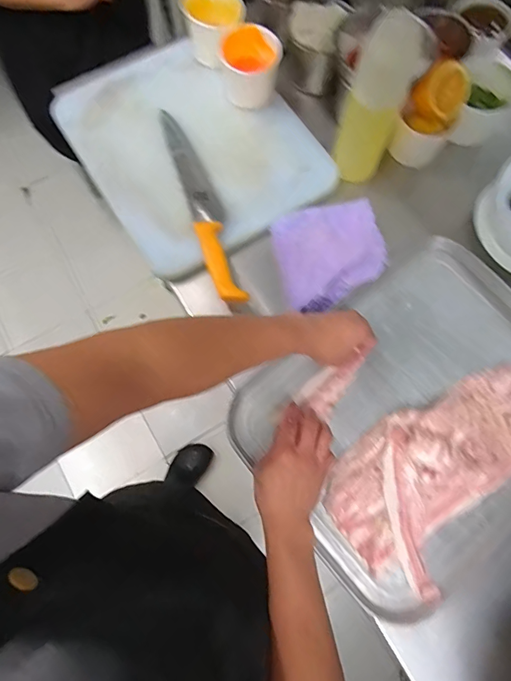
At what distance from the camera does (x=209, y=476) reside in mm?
1301

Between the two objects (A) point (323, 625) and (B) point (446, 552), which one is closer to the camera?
(A) point (323, 625)

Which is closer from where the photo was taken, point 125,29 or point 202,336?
point 202,336

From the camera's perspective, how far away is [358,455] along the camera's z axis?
0.555 meters

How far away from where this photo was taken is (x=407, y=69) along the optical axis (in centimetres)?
51.7

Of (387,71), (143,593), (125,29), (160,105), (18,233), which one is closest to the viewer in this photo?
(143,593)

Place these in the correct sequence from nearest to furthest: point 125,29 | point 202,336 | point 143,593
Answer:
point 143,593 < point 202,336 < point 125,29

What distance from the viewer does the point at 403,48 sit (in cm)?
49.7

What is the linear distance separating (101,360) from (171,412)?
1.120 m

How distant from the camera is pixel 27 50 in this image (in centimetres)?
116.3

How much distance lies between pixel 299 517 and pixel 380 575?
0.527 feet

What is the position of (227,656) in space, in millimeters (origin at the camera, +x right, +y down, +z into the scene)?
(-21, 232, 309)

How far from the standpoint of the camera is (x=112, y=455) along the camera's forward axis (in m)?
1.351

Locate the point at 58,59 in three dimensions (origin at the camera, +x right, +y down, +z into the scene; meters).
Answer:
(-0.543, -0.773, 1.162)

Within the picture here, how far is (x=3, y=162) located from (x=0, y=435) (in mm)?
1796

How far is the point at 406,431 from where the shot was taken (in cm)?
55.3

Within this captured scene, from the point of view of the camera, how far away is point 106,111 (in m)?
0.696

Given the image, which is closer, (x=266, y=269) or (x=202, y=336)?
(x=202, y=336)

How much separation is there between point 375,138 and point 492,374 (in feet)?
1.230

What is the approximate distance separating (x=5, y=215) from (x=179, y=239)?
1.410m

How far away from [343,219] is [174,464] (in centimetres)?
96.4

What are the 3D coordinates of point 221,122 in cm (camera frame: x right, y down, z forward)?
(-5.5, -35.7, 69.1)

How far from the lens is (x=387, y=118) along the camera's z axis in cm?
57.8
